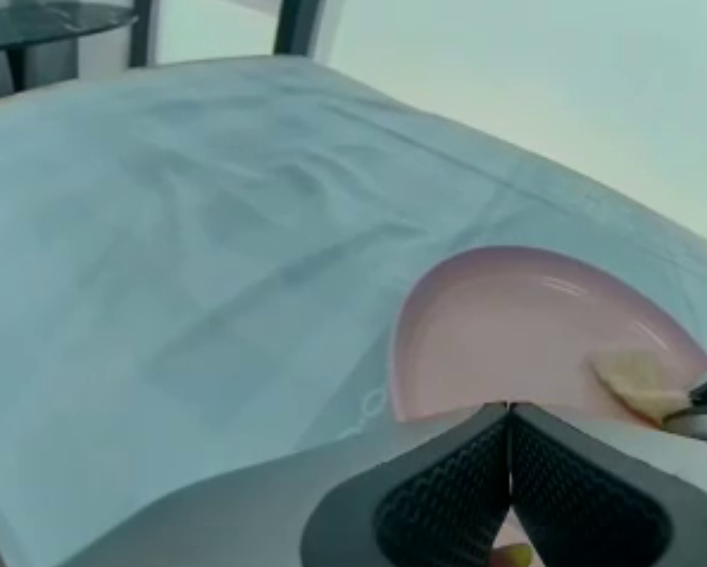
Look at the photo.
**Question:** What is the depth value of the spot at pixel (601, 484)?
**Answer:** 0.058 meters.

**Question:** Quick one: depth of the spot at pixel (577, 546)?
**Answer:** 0.066 meters.

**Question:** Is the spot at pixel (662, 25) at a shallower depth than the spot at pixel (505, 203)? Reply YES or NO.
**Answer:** NO.

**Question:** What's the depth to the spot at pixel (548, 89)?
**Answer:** 0.736 meters.

